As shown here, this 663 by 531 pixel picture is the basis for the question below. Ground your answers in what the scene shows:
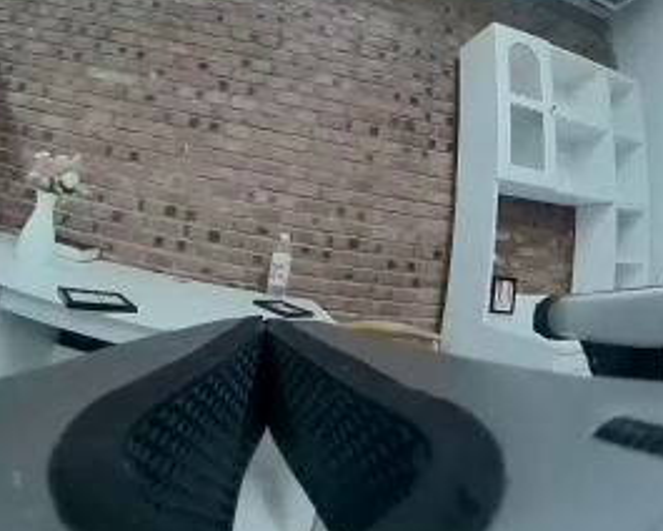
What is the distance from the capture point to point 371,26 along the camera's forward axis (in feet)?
4.83

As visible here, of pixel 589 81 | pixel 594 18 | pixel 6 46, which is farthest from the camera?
pixel 594 18

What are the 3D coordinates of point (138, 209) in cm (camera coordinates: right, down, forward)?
(-71.1, -17.5, 129.7)

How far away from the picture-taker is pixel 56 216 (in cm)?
121.2

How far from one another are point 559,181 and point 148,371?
169.4cm

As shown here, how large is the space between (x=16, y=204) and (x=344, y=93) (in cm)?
141.1

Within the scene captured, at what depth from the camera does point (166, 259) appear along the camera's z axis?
1.35 meters

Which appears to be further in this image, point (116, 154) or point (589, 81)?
point (589, 81)

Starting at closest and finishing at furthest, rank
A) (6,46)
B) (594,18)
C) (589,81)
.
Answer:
(6,46) < (589,81) < (594,18)

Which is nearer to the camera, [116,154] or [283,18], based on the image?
[116,154]

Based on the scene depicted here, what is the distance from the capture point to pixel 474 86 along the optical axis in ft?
4.79

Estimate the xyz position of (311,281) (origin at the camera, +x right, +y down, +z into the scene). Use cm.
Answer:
(-7.6, 6.4, 151.3)

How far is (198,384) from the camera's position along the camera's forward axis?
8.0 centimetres

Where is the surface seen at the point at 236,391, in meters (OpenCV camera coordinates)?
(-0.023, 0.033, 0.100)

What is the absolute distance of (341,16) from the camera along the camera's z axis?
1427mm

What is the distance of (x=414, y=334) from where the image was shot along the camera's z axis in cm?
157.0

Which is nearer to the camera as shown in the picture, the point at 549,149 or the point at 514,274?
the point at 549,149

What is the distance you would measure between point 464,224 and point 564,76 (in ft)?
2.99

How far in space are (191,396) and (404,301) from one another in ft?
5.23

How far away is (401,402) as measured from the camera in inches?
2.92

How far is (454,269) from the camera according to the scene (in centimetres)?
158.6

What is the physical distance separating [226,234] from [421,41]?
4.106 feet

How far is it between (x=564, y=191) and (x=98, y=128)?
188.3cm
